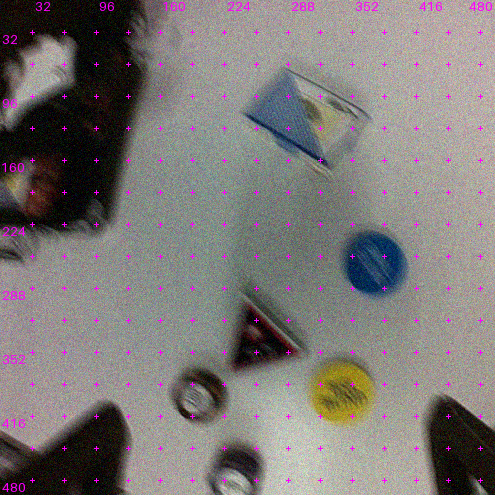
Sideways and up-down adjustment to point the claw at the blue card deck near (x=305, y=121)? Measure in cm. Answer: Right: 2.8 centimeters / up: 5.7 centimeters
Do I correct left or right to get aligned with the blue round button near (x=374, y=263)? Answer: Right
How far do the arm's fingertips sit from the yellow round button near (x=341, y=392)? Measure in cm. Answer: 18.6 centimeters
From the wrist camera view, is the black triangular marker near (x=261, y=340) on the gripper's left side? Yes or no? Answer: Yes
